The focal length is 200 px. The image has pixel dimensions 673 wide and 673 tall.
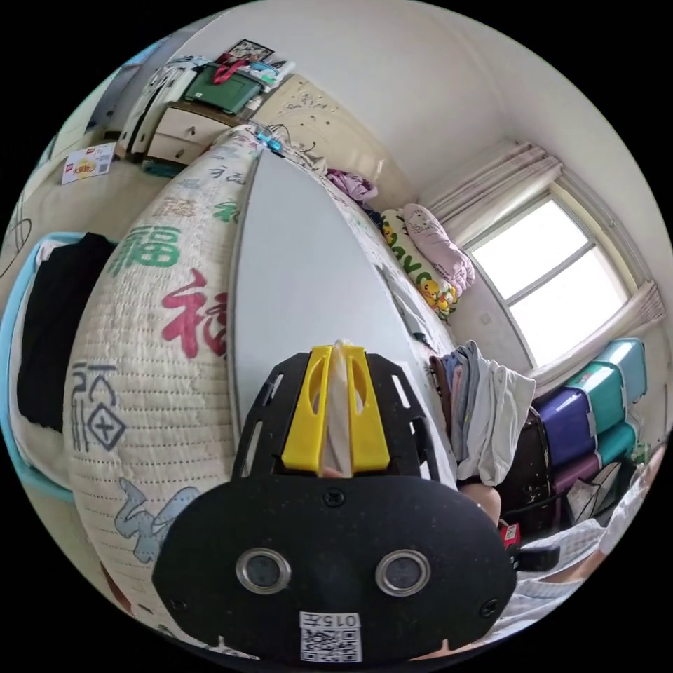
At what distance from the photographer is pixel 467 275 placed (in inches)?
58.54

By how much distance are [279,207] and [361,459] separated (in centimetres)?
58.7

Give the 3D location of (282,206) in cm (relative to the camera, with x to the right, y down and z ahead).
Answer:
(-16.0, -38.5, 46.5)

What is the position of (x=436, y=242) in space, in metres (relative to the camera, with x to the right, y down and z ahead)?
(0.803, -0.825, 1.380)

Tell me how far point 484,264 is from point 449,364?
210.1cm

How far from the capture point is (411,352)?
23.02 inches

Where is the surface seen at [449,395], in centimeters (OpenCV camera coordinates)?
(39.1, 18.7, 61.5)

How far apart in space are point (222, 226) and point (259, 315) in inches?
8.83

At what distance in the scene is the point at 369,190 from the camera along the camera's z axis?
1670 millimetres

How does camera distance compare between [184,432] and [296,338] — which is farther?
[296,338]

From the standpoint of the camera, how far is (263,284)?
27.1 cm

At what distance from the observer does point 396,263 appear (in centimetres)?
133.4

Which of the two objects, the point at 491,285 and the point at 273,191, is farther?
the point at 491,285

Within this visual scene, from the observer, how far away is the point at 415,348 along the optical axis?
0.65m

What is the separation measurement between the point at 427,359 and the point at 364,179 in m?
2.13

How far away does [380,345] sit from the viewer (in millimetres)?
440

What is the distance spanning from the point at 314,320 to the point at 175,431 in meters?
0.24

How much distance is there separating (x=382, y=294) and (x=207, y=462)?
0.64 metres

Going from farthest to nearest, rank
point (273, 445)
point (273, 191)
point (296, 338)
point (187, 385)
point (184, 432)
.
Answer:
point (273, 191)
point (296, 338)
point (187, 385)
point (184, 432)
point (273, 445)

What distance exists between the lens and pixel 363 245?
0.89m

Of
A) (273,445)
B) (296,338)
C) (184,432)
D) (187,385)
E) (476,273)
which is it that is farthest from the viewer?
(476,273)

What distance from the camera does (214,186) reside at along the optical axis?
0.34 meters

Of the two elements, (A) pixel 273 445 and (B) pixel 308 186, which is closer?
(A) pixel 273 445
